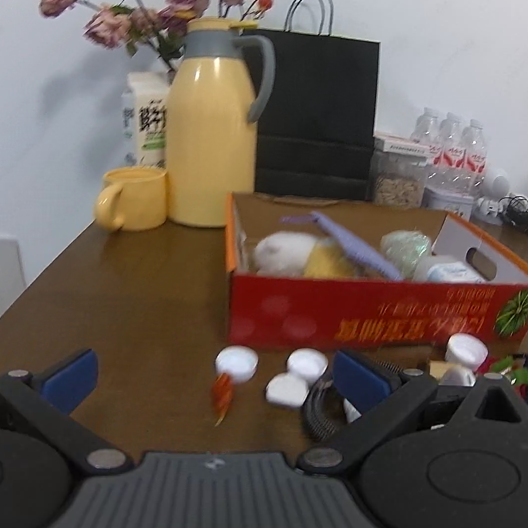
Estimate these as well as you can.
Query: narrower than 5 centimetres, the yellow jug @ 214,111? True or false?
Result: false
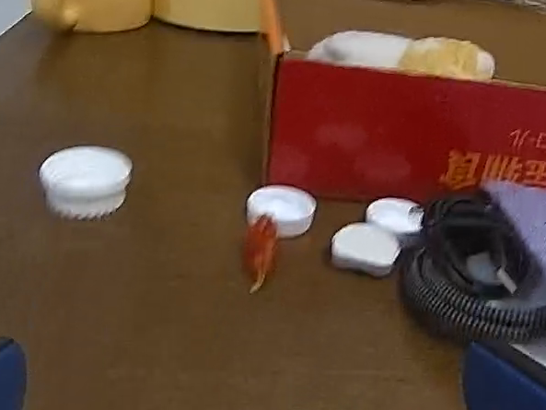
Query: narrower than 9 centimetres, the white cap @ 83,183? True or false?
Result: true
